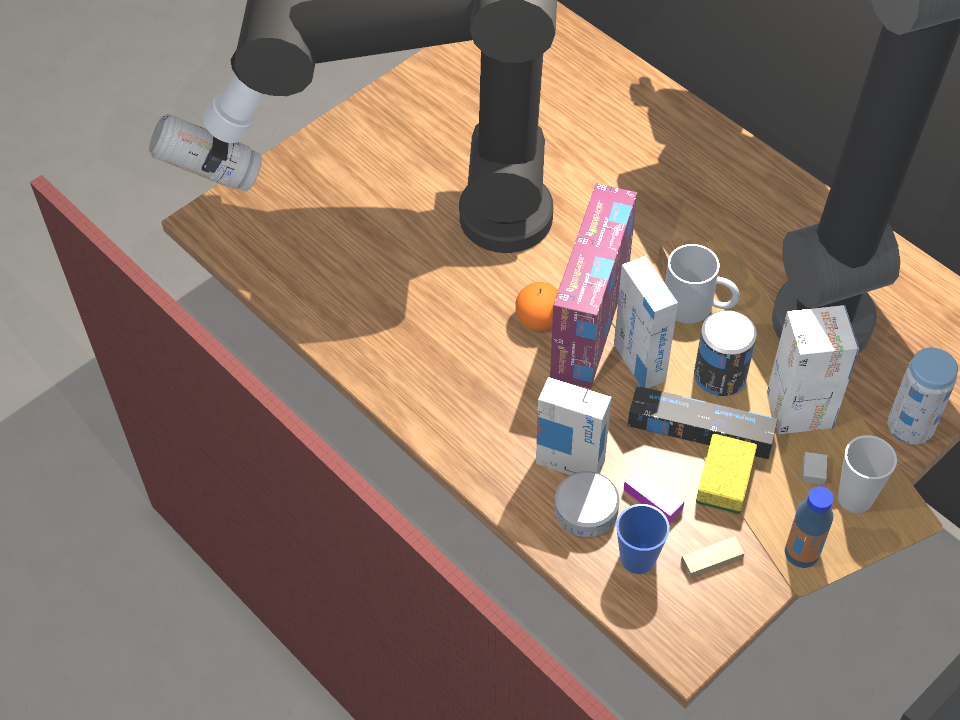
How much extra distance from the camera does the point at 867,705 have compared with the can at 586,504? In feet, please.
Answer:
2.0
What's the distance to the box at 571,428 from the camera position? In feet, please.
Answer:
6.5
Depth to the point at 543,39, please. In feet, please.
Answer:
6.4
Which one is more in the foreground, the point at 943,410 or the point at 657,157?
Answer:
point at 943,410
